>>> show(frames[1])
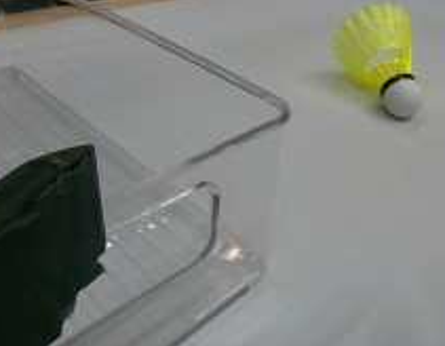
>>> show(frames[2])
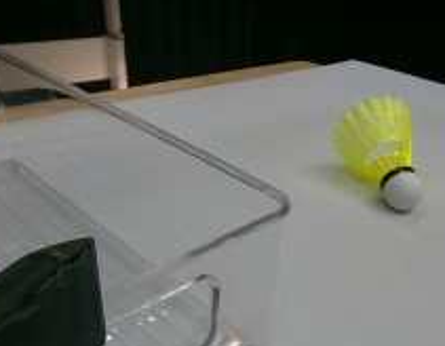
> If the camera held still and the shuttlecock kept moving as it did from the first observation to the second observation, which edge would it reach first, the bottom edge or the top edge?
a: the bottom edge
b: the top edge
a: the bottom edge
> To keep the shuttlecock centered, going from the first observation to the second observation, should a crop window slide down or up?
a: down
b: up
a: down
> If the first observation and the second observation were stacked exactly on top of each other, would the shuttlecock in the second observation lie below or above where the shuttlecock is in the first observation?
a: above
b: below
b: below
